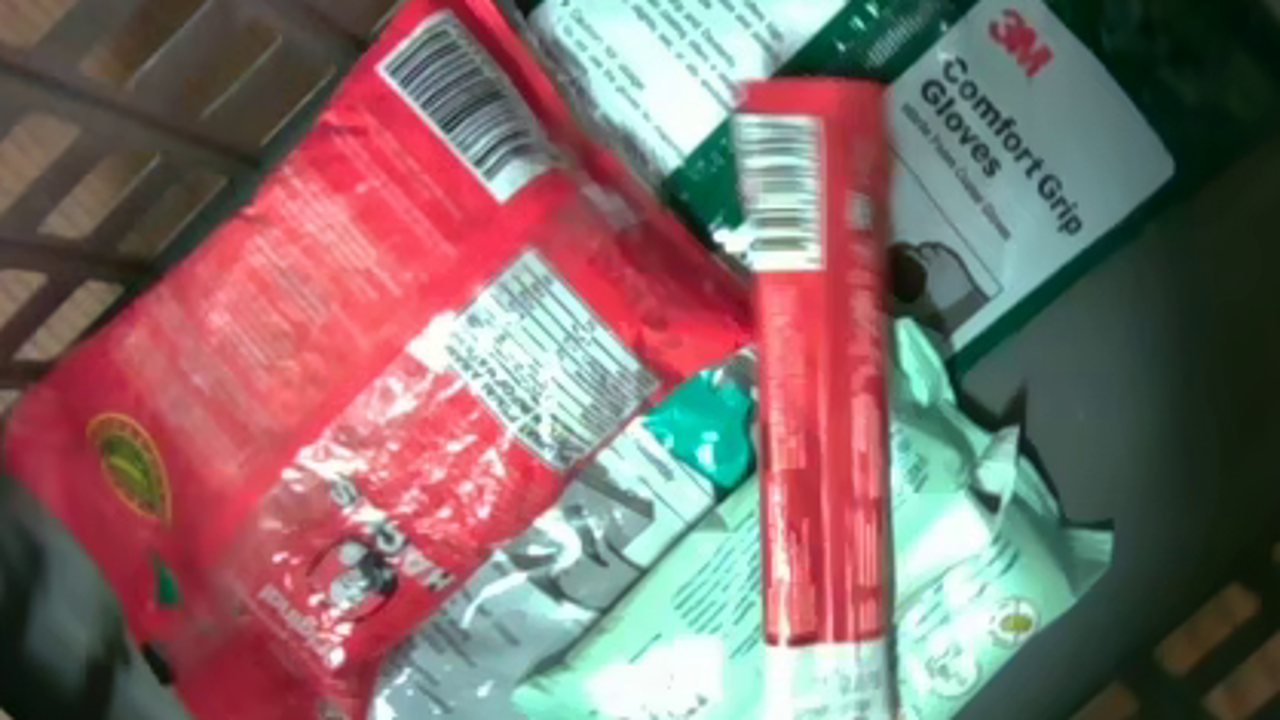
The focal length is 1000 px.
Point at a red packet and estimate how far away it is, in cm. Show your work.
Location: (806, 121)
Endpoints: (761, 431), (883, 425)
Size in the image = √((883 − 761)² + (431 − 425)²) = 122 px
Physical size ≈ 2.6 cm
Depth = focal length × physical size / size in the image = 1000 × 2.6 / 122 = 21.3 cm
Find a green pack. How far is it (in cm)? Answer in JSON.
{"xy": [1073, 44], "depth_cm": 22.7}
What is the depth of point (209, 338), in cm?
21.6
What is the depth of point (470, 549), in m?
0.219
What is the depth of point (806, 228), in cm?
20.2
